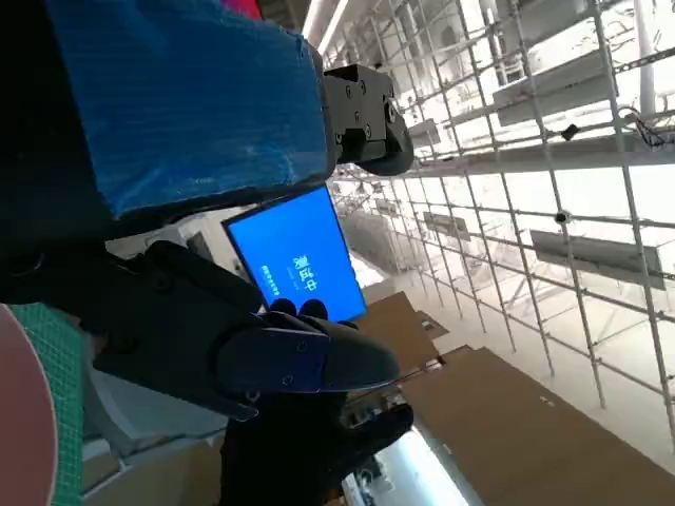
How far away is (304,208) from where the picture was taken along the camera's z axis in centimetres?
138.8

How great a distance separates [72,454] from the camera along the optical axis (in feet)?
1.42

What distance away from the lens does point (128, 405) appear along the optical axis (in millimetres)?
1077

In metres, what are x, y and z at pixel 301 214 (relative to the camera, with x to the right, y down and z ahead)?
(-0.117, -0.138, 1.391)

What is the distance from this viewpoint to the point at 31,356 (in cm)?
28.4

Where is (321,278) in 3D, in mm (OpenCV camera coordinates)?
(-54, 84, 1504)

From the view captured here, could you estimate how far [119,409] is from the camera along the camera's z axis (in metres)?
1.08

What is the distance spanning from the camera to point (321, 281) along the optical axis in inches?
59.40

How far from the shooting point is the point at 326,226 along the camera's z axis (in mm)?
1439

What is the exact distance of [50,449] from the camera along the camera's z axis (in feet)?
0.90

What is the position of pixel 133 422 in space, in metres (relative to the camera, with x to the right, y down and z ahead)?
(-0.539, 0.443, 1.090)

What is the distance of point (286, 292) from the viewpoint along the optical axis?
147.5 cm
